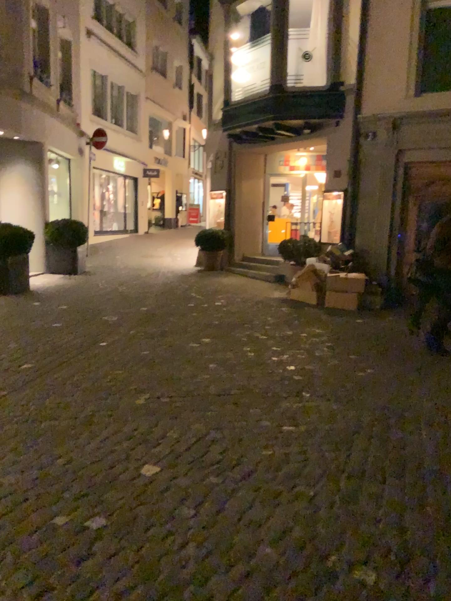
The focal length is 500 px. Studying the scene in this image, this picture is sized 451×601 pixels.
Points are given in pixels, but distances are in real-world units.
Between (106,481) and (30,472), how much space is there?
0.43 metres

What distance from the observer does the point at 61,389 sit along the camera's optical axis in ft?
12.7

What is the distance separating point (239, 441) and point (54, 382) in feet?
5.77

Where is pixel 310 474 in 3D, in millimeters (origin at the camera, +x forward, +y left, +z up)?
(2711, -468, -988)

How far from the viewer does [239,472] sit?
8.86 feet

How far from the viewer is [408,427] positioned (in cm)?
343

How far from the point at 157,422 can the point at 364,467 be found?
1347 mm

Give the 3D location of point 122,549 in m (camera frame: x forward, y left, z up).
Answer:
(2.05, 0.42, -1.06)

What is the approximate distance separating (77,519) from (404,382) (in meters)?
3.16

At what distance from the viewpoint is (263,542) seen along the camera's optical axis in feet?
6.97

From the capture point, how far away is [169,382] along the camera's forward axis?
13.5ft

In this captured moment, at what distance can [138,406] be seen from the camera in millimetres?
3596

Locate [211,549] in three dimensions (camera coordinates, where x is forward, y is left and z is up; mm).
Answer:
(2068, 55, -1068)

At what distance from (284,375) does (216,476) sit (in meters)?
1.93

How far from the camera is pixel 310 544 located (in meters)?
2.12

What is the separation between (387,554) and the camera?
209 centimetres

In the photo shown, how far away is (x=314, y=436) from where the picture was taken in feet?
10.5
